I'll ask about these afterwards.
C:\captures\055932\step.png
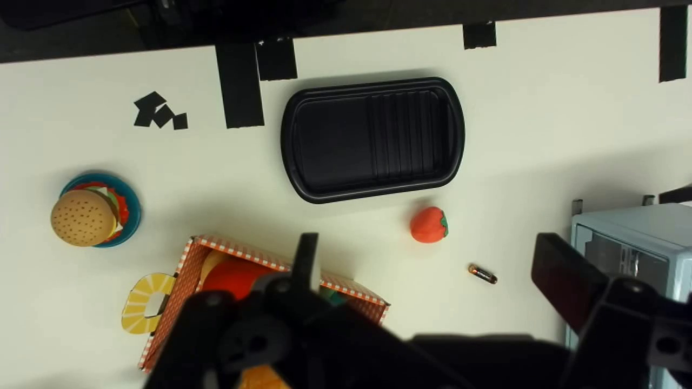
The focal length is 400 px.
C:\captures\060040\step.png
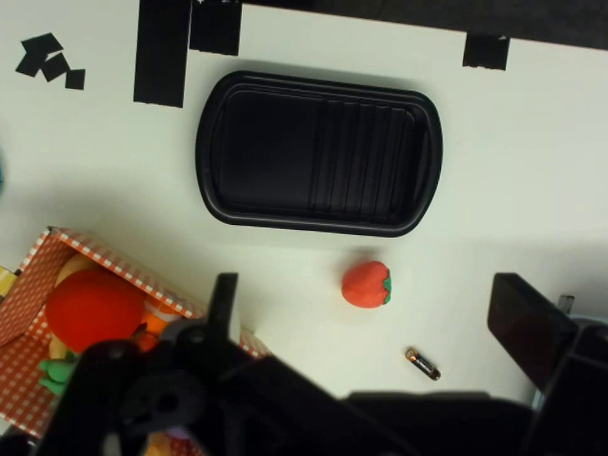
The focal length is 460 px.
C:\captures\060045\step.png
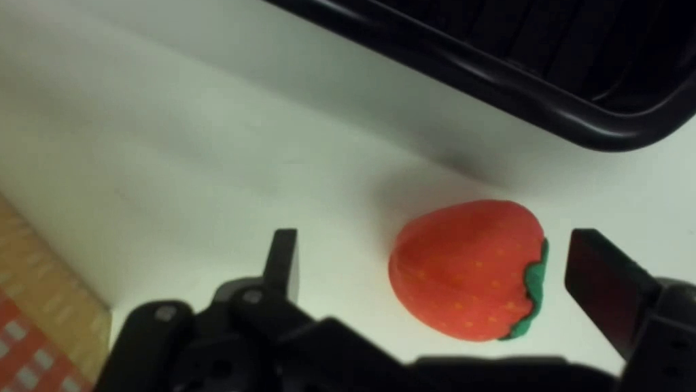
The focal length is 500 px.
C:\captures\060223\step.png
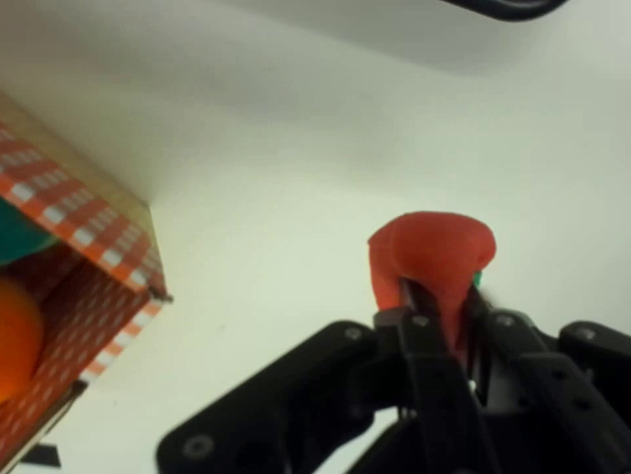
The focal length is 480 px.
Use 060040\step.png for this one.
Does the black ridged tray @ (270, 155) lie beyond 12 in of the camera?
yes
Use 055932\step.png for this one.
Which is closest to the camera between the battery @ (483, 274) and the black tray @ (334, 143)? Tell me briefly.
The black tray is nearer the lens.
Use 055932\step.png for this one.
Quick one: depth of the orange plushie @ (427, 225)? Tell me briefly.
Looks like 22.2 in.
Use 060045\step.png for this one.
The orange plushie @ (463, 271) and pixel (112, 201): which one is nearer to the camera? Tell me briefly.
The orange plushie @ (463, 271), it seems.
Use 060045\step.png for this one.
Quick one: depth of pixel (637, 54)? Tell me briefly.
7.4 in.
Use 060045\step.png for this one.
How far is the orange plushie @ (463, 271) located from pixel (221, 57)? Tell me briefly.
That's roughly 4.6 in.
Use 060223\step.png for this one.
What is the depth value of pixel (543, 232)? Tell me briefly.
About 10.7 in from the camera.
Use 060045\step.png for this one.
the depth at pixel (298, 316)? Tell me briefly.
Depth: 4.3 in.
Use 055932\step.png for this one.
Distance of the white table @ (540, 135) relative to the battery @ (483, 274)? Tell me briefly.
Best guess: 9.2 in.
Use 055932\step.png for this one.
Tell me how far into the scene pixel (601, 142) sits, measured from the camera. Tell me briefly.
24.6 in.
